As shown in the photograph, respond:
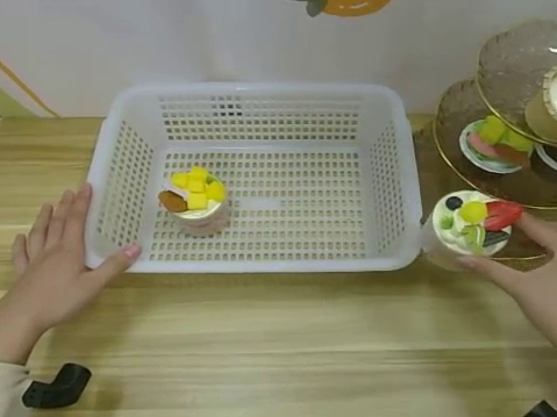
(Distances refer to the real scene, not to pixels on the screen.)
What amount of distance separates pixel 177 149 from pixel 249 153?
96mm

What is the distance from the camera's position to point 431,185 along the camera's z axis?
0.702 meters

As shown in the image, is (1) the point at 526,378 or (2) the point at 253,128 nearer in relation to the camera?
(1) the point at 526,378

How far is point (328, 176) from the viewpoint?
70.2 centimetres

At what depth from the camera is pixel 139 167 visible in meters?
0.678

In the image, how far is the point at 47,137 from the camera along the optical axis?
29.62 inches

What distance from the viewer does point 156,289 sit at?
0.639 m

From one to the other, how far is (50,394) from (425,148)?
509 millimetres

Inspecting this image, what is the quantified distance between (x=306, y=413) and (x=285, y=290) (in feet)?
0.469

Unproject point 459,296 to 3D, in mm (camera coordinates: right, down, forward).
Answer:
(209, 113, 630)

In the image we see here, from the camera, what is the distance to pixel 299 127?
0.703m

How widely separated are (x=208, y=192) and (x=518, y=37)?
36.4cm

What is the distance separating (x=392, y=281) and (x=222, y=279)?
19.3 cm

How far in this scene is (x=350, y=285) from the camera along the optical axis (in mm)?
625

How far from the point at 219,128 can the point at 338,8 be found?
0.243 m

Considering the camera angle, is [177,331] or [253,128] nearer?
[177,331]

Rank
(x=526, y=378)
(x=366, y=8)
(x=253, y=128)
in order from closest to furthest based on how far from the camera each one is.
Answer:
1. (x=366, y=8)
2. (x=526, y=378)
3. (x=253, y=128)

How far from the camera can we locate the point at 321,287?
0.629m

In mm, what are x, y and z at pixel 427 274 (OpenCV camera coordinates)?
(172, 84, 627)

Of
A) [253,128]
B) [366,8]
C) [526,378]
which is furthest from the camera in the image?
[253,128]

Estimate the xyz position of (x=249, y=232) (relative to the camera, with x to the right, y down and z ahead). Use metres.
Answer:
(-0.034, 0.032, 0.668)

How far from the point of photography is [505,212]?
0.464 metres

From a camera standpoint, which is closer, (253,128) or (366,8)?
(366,8)
